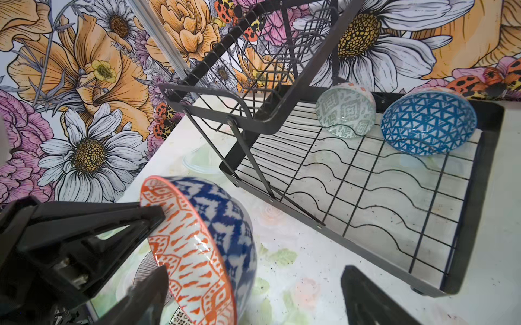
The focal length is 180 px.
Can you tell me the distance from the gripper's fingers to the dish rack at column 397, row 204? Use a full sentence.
Measured from the fingertips, the dish rack is 0.308 metres away.
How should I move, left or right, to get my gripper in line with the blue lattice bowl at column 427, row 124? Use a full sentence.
To reach the blue lattice bowl at column 427, row 124, the hand has to go right.
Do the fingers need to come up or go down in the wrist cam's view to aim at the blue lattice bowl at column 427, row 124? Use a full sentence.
In this camera frame, the fingers aim at the blue lattice bowl at column 427, row 124 once they move up.
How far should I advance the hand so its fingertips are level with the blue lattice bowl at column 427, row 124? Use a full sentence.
The blue lattice bowl at column 427, row 124 lies ahead of the gripper tips, along the gripper axis, by 0.266 metres.
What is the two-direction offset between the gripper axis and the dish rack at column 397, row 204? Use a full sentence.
In the gripper's frame, pointing the fingers straight at the dish rack at column 397, row 204 calls for a shift of 0.234 metres right and 0.090 metres down.
